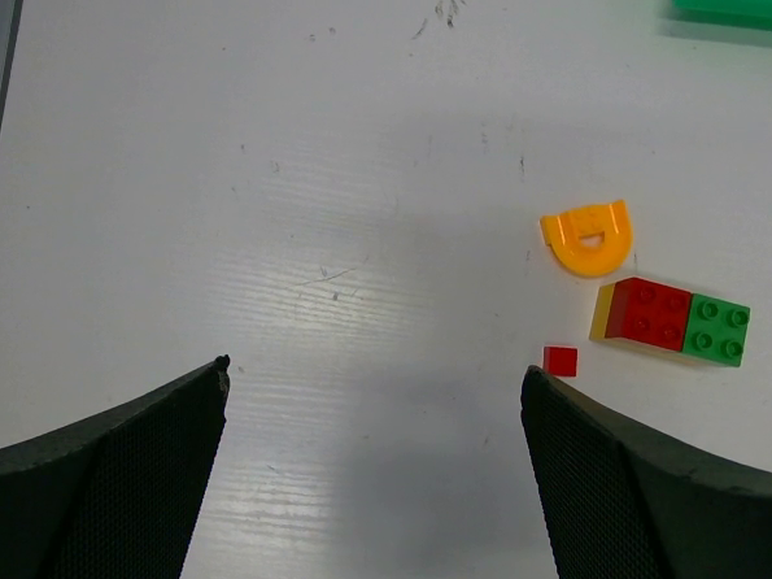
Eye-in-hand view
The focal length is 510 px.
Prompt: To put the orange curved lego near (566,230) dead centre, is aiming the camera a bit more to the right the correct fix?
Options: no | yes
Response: yes

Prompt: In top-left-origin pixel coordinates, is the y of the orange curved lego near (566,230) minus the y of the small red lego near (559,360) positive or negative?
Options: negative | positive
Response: negative

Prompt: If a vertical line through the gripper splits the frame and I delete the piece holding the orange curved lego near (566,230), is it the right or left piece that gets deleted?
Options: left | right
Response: right

